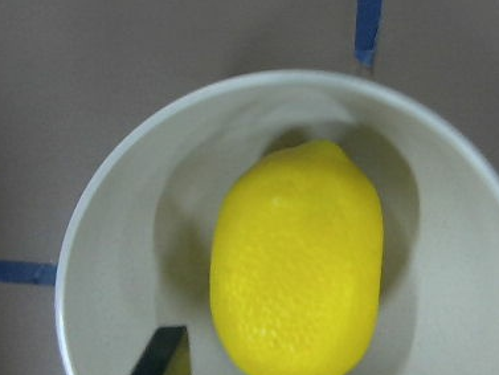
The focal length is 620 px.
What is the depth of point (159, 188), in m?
0.230
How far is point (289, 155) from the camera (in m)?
0.219
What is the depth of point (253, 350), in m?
0.209
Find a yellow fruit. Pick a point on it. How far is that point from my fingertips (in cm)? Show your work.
Where the fingertips would meet: at (372, 335), depth ≈ 16.0 cm
Yellow fruit: at (295, 260), depth ≈ 20.3 cm
Forward = object depth - fingertip depth = 20.3 - 16.0 = 4.3 cm
Right of the fingertips ≈ -2.2 cm
Down from the fingertips ≈ -0.9 cm
Straight-line distance = √(forward² + right² + down²) = √(4.3² + (-2.2)² + (-0.9)²) = 4.9 cm
